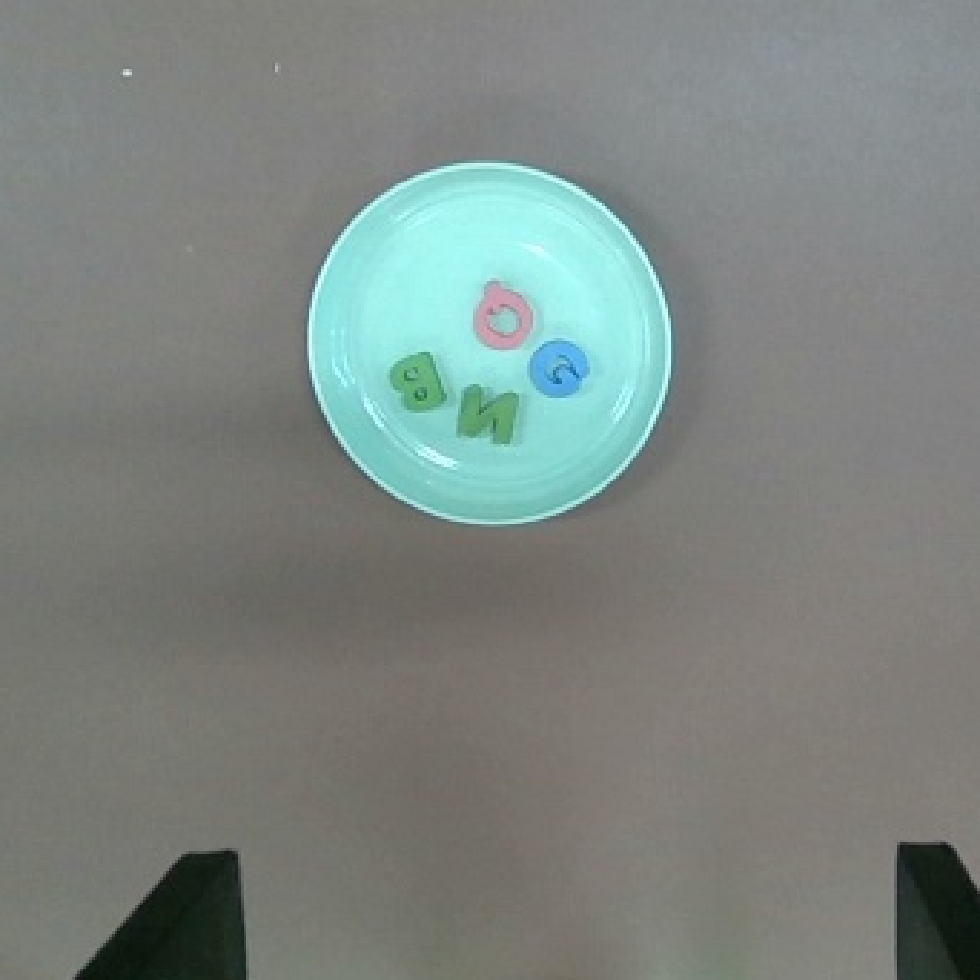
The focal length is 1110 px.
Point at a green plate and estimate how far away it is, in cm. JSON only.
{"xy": [485, 330], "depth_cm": 62.4}
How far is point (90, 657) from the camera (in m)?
0.672
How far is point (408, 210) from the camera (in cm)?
60.0
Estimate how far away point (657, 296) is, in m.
0.598
